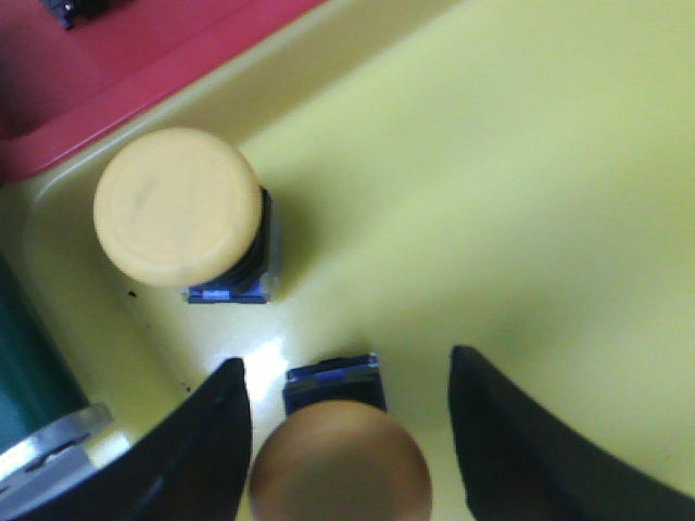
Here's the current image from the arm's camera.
Of the two objects the yellow tray at pixel (476, 167) and the yellow button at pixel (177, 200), the closer one to the fingertips is the yellow button.
Horizontal move in the image needed to bring the red tray at pixel (73, 84) to the yellow tray at pixel (476, 167): right.
Sliding the red tray at pixel (73, 84) over to the yellow tray at pixel (476, 167) would move it in the image in this vertical direction: down.
the depth move for the yellow button to reach the red tray at pixel (73, 84), relative to the camera, is farther
